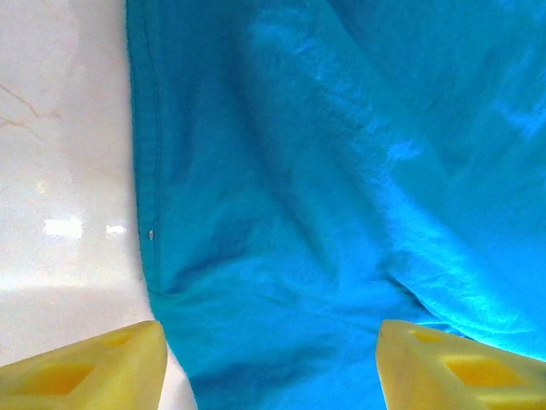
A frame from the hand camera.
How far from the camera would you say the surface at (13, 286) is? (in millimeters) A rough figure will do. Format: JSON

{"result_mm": 121}

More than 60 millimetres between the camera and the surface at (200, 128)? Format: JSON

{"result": true}

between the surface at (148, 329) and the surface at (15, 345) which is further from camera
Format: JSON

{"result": "surface at (15, 345)"}

